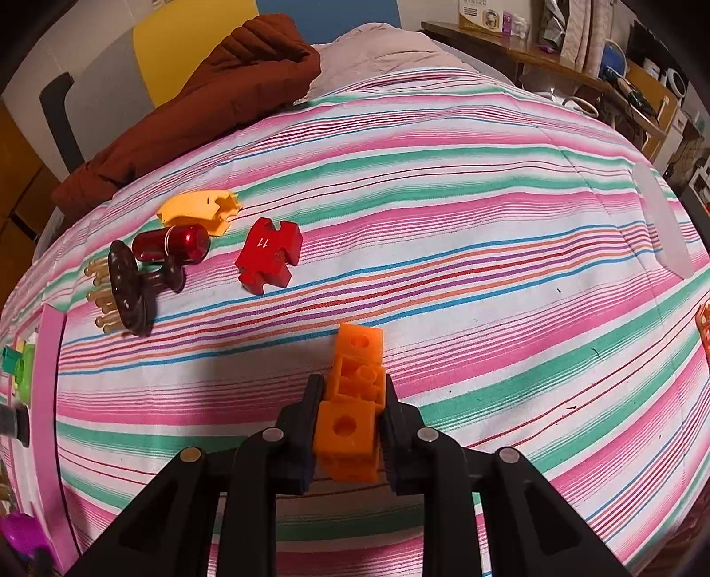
### Distance between the brown pegged brush located at (x=129, y=289) and the red cylinder located at (x=173, y=244) please
I need it in cm. Tell me briefly.
Best guess: 4.7 centimetres.

### Where along the depth axis is the red puzzle block located at (x=269, y=258), counting from the camera in cm? Answer in a sentence.
That's 14.4 centimetres.

### I need the depth offset of the red cylinder located at (x=173, y=244) relative to the brown pegged brush located at (x=129, y=289), please. I need it in cm. Answer in a sentence.
The red cylinder located at (x=173, y=244) is 3.4 centimetres farther back.

### So which is further, the point at (x=306, y=420) or the point at (x=562, y=271)? Answer in a sentence.
It would be the point at (x=562, y=271).

### The point at (x=371, y=419) — depth in cm? Tell me briefly.
8.6 centimetres from the camera.

### Could you tell me how far apart the red puzzle block located at (x=269, y=258) and the point at (x=306, y=420) really are in cm? Tell me briefly.
9.4 centimetres

### What is the distance between the point at (x=407, y=311) and the point at (x=250, y=298), measured point to point in cm? Tell me briefly.
Approximately 8.7 centimetres.

### Checking: how far is the point at (x=407, y=311) from my camera right now in cm? Tell me briefly.
13.5 centimetres from the camera.

